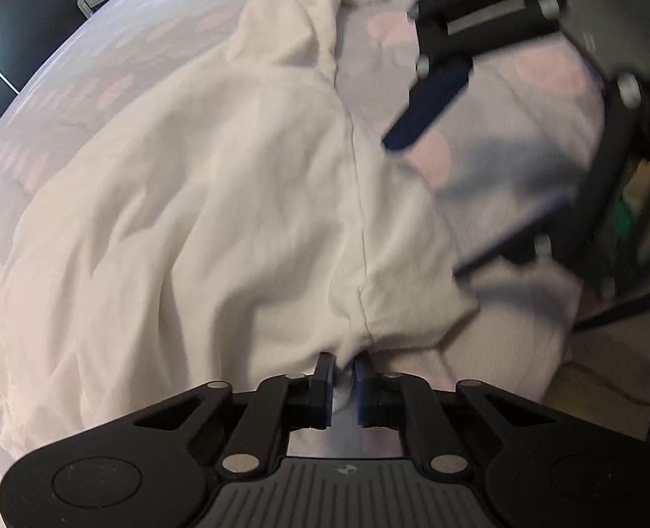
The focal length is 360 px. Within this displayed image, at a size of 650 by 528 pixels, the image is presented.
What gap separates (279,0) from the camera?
0.271m

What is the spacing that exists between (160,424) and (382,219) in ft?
0.401

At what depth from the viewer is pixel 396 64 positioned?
0.239m

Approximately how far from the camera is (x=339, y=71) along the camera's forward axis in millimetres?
249

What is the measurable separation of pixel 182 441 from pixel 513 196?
19.4 cm

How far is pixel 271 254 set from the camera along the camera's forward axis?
155 mm

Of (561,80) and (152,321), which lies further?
(561,80)

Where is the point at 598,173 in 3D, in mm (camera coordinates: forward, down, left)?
(76, -27, -76)

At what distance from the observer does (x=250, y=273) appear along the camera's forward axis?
0.495ft

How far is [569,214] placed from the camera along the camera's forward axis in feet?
0.283

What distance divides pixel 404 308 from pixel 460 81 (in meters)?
0.094

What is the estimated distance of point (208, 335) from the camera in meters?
0.143

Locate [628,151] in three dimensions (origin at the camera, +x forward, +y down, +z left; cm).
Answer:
(6.7, -3.2, -8.2)

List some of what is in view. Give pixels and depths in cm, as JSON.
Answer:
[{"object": "cream garment", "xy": [224, 205], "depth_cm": 16.0}]

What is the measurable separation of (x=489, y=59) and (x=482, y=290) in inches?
7.99

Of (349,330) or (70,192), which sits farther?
(70,192)

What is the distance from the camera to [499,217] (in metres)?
0.175

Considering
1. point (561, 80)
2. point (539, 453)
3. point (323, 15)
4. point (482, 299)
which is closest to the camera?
point (539, 453)
